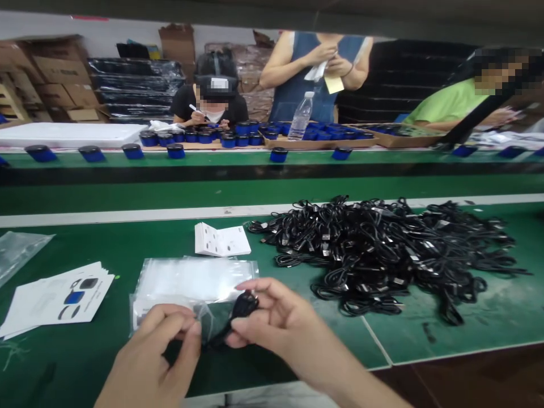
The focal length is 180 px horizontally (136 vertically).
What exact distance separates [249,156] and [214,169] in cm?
38.7

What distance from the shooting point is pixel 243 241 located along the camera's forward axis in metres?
0.327

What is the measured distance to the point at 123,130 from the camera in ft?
2.089

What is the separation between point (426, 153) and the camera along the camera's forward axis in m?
0.989

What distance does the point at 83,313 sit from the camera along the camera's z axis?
0.183 meters

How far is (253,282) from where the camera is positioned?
0.643 ft

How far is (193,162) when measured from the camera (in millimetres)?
619

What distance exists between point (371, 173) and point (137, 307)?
1.366 meters

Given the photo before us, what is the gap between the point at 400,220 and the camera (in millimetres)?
349

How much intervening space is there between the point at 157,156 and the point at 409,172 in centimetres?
138.7

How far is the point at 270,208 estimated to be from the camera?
43.2 centimetres

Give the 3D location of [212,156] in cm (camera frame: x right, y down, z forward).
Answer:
(-22.1, -23.4, 63.3)

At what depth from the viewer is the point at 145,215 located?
0.325m

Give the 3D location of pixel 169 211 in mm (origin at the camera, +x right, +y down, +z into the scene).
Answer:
(-222, 23, 352)

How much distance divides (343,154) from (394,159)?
0.310 m

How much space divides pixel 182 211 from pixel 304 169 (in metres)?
0.896

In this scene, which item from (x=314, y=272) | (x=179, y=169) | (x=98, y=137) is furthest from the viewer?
(x=179, y=169)

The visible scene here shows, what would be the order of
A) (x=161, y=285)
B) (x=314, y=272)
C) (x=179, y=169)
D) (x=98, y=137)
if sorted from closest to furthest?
(x=161, y=285)
(x=314, y=272)
(x=98, y=137)
(x=179, y=169)

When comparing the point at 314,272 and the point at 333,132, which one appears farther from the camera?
the point at 333,132

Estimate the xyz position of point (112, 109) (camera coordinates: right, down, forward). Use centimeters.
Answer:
(-198.6, -158.5, 186.7)

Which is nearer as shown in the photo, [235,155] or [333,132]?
[235,155]

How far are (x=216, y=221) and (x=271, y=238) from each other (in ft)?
0.423
